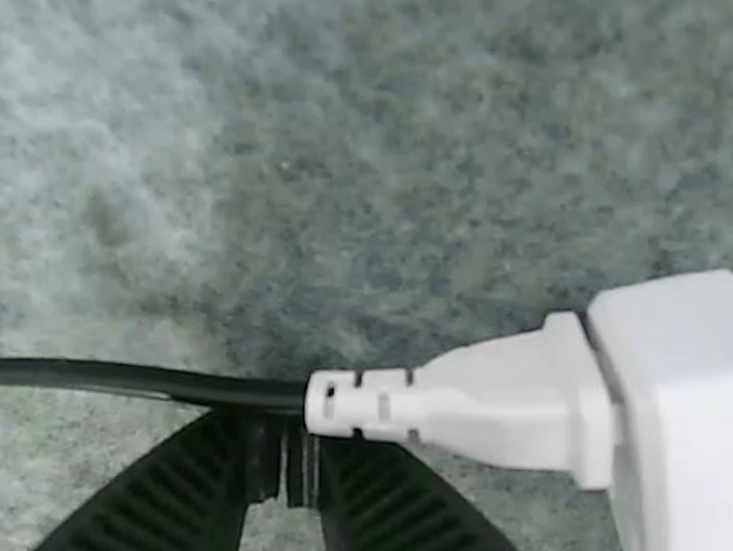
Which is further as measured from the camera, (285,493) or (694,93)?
(285,493)

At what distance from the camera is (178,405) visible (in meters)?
0.118

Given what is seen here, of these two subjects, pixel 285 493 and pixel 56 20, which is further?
pixel 285 493

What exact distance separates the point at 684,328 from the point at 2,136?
3.66 inches

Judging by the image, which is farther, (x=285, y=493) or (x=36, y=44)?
(x=285, y=493)

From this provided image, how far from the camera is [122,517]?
91mm

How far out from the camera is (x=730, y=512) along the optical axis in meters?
0.089

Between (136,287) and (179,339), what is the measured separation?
0.035 ft

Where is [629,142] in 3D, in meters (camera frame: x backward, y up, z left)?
(-0.100, 0.018, -0.035)

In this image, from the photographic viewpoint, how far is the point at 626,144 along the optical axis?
0.100 metres

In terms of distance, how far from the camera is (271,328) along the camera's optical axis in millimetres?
111

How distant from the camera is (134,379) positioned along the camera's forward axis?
10.4 centimetres

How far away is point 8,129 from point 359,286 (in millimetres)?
53

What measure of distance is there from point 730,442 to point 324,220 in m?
0.058

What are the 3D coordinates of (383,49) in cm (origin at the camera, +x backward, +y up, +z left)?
(-9.4, 2.9, -0.2)

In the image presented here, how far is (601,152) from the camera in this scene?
100mm

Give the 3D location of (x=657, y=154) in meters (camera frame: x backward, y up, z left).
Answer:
(-0.100, 0.016, -0.039)

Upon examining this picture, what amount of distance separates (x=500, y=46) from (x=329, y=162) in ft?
0.087

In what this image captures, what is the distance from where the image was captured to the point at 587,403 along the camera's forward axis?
89mm

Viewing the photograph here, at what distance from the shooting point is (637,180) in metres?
0.102
